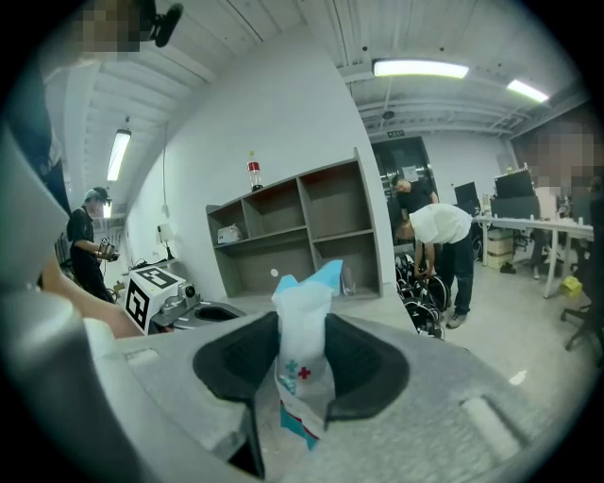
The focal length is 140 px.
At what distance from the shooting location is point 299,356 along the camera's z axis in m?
0.083

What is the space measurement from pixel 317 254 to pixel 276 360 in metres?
0.556

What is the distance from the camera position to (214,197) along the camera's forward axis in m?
0.890

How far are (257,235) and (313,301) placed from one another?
2.298ft

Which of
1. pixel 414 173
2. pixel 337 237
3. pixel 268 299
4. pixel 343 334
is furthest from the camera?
pixel 414 173

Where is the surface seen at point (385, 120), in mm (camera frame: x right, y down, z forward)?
(1595, -2393, 2047)

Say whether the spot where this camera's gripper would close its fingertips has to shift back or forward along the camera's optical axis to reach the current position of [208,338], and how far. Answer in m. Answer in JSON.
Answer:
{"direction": "back", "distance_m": 0.055}

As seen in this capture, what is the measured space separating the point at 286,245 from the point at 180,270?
1.303m

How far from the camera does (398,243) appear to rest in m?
2.610

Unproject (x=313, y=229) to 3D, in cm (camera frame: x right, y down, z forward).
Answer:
(4.4, -5.6, 63.7)

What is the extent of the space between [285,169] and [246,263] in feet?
2.031

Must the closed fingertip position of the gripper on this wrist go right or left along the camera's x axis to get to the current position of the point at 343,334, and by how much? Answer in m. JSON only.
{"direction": "right", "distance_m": 0.030}

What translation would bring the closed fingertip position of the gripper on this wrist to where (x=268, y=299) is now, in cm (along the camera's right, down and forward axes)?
(-18.7, 26.0, 62.4)

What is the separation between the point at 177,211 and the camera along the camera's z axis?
1.097 metres

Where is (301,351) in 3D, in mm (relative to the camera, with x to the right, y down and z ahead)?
(-2, 76, 84)

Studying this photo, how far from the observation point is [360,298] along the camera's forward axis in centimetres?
55.6

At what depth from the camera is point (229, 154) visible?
80.0cm

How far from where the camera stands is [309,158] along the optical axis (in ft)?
2.131

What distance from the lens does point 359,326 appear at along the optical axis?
0.069 meters

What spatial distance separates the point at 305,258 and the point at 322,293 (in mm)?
656

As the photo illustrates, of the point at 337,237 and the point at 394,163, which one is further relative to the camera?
the point at 394,163

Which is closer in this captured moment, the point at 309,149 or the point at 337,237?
the point at 337,237

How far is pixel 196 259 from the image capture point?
1.063 m

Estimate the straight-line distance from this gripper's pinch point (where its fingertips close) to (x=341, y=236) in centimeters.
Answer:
46.8

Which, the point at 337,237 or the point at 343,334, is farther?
the point at 337,237

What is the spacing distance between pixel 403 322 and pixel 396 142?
12.241ft

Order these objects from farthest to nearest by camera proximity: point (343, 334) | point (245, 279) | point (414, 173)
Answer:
point (414, 173) → point (245, 279) → point (343, 334)
